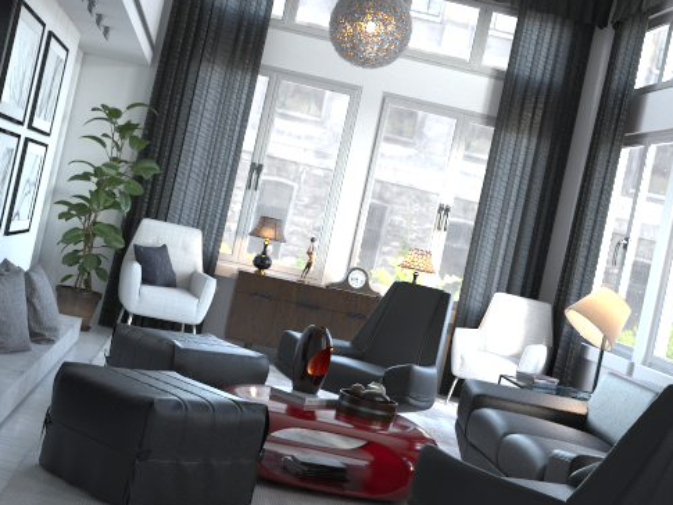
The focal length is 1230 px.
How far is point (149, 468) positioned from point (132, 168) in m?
4.28

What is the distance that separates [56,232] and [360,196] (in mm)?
2208

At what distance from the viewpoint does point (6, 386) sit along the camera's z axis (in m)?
4.85

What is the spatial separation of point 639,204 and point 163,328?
340cm

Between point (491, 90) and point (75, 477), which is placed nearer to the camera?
point (75, 477)

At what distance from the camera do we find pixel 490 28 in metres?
9.09

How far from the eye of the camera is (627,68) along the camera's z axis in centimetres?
844

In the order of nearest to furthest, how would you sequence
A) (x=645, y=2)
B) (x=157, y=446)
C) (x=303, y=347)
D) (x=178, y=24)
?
(x=157, y=446), (x=303, y=347), (x=645, y=2), (x=178, y=24)

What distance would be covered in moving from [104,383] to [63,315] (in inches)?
141

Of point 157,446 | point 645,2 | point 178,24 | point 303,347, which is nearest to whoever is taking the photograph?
point 157,446

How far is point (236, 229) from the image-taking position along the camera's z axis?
8938mm

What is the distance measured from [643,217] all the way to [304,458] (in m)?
3.76

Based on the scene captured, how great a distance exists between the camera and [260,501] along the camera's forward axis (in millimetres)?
4500

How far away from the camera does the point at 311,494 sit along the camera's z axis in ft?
15.7

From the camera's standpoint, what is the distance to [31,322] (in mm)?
6190

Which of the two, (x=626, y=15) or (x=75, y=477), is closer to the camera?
(x=75, y=477)

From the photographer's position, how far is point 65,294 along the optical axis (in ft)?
26.9

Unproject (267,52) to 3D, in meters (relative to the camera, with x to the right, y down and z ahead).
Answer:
(-0.51, -1.46, 8.90)

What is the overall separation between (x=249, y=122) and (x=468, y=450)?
3830mm

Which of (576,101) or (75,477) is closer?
(75,477)

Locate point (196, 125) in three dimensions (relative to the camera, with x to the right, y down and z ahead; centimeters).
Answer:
(-100, -91, 877)

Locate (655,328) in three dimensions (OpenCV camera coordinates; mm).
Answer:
(1919, 453, 7431)

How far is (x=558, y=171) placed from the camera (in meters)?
9.06
